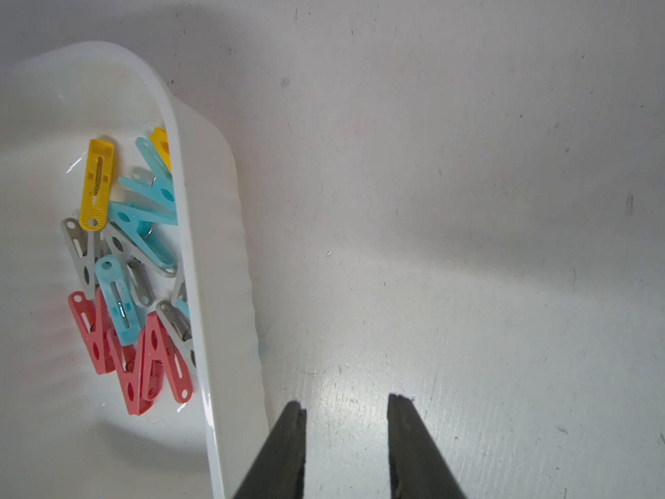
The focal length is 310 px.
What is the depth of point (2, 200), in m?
0.19
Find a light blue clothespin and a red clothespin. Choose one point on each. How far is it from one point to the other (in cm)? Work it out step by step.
Light blue clothespin: pixel (126, 316), depth ~ 19.4 cm
Red clothespin: pixel (89, 312), depth ~ 21.0 cm
Gap across the image ~ 3.5 cm
Depth gap = 21.0 - 19.4 = 1.6 cm
Distance = sqrt(gap across the image**2 + depth gap**2) = sqrt(3.5**2 + 1.6**2) = 3.8 cm
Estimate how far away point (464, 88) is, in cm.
15.7
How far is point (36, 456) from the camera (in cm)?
18.5
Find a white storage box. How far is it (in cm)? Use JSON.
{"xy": [49, 437], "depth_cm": 19.2}
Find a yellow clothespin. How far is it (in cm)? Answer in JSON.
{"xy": [99, 163], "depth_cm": 19.7}
